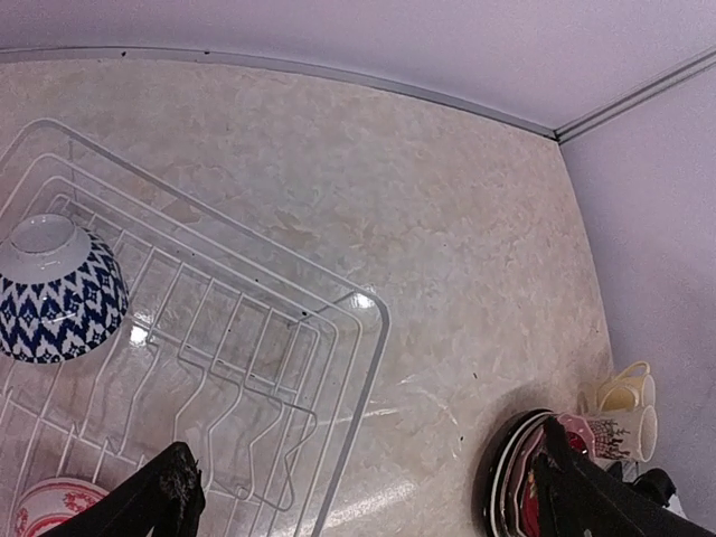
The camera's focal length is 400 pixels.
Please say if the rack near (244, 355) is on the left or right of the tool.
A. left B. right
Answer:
A
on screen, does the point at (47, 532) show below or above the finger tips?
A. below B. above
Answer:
A
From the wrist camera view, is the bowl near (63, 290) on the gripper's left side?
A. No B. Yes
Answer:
B
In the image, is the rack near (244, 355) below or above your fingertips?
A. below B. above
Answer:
B
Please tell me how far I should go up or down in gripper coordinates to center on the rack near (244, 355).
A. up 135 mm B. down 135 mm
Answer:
B
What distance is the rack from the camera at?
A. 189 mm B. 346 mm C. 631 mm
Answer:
B
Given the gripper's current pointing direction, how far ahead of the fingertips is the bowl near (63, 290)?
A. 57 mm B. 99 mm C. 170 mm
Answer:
B
